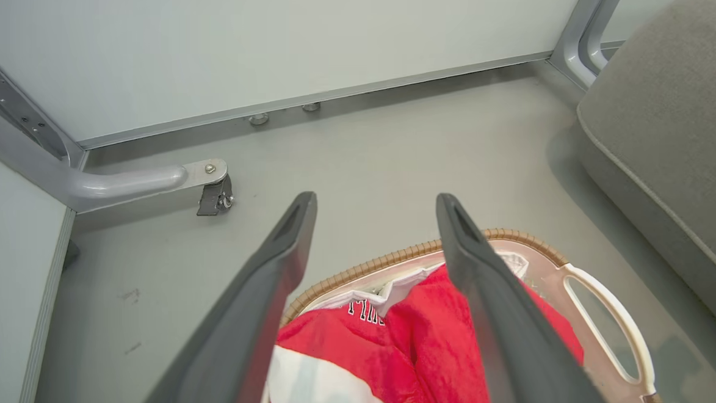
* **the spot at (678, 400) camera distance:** 13.5 in
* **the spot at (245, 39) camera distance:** 16.7 in
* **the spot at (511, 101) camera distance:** 25.4 in
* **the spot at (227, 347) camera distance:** 2.3 in
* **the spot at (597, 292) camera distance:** 10.0 in
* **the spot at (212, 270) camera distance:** 17.5 in
